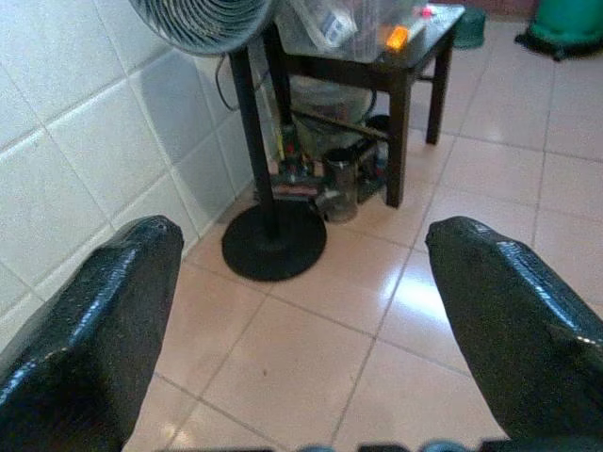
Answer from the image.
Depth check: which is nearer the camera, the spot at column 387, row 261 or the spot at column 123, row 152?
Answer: the spot at column 123, row 152
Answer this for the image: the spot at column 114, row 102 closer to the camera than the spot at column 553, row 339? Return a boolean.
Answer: false
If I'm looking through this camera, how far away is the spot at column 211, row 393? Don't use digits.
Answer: eight hundred three millimetres
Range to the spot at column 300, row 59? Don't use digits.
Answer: nine hundred three millimetres
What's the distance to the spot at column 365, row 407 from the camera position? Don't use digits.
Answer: seven hundred forty-nine millimetres
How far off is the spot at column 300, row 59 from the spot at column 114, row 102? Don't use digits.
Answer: four hundred twenty-five millimetres
